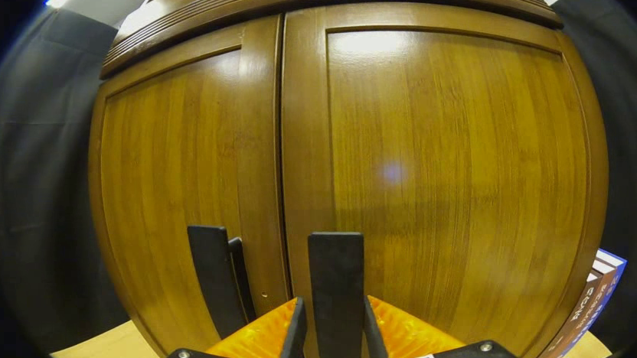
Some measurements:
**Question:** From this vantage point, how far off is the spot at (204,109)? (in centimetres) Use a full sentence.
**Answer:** The estimated depth of the spot at (204,109) from the camera is 18.6 cm.

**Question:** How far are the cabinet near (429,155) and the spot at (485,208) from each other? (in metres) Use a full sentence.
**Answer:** A string stretched from the cabinet near (429,155) to the spot at (485,208) would measure 0.065 m.

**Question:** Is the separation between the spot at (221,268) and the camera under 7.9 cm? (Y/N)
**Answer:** N.

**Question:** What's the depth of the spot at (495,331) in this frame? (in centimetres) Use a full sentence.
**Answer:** The spot at (495,331) lies at roughly 15.2 cm from the camera.

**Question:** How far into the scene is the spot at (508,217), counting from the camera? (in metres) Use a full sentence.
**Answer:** From the viewpoint of this photo, the spot at (508,217) is 0.148 m away.

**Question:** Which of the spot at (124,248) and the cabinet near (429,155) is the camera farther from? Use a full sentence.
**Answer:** Ranking the spot at (124,248) and the cabinet near (429,155) by depth, the farther comes out as the spot at (124,248).

